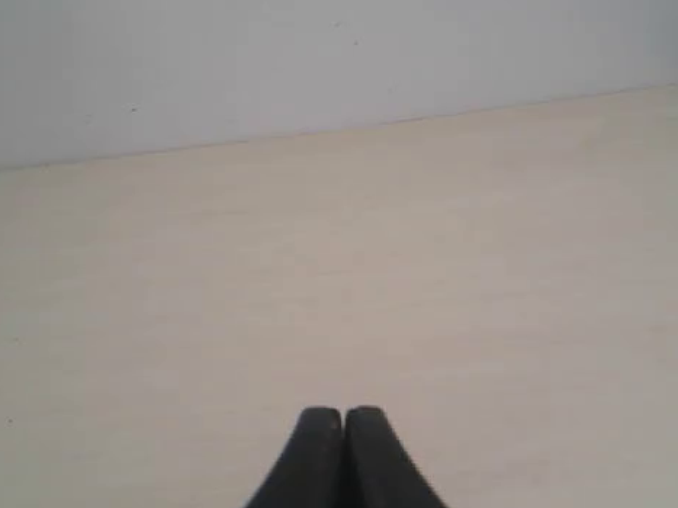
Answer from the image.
Which of these two is further from the camera: the spot at 639,488, the spot at 222,54?
the spot at 222,54
I need to know if the spot at 491,285 is closer than 1000 millimeters to the camera. Answer yes or no.
yes
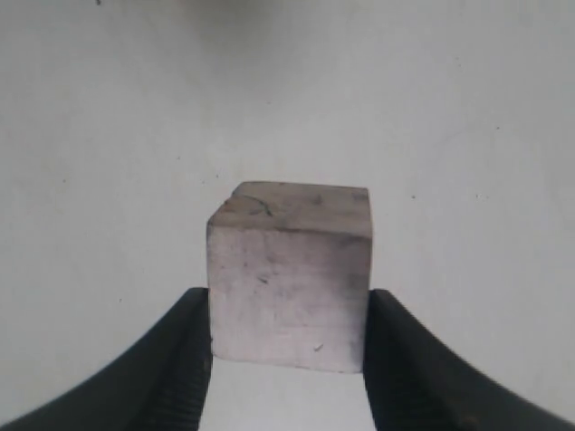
Which of these two is further from the camera: the spot at 142,404, the spot at 273,54?
the spot at 273,54
I need to know if the spot at 16,244 is closer than 500 millimeters to the camera. Answer yes or no.
yes
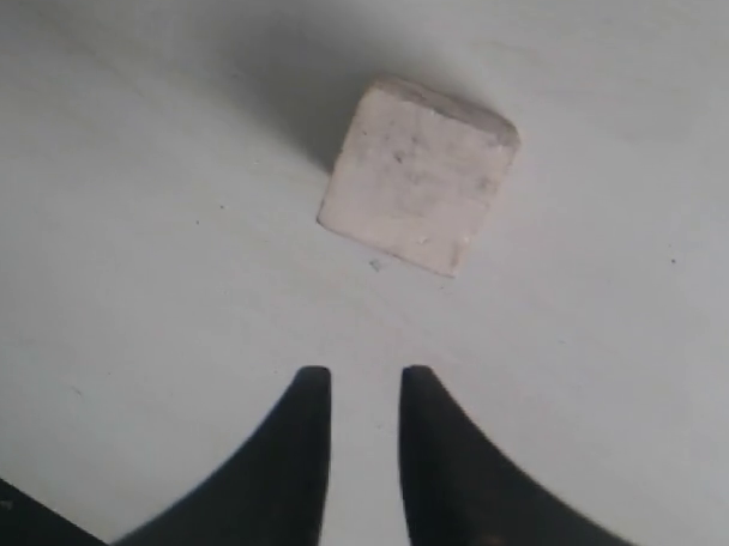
Which of these two is further from the camera: the spot at 269,207, the spot at 413,423?
the spot at 269,207
I need to know if the spot at 390,279 is closer than 400 millimeters to the camera. Answer yes or no.
yes
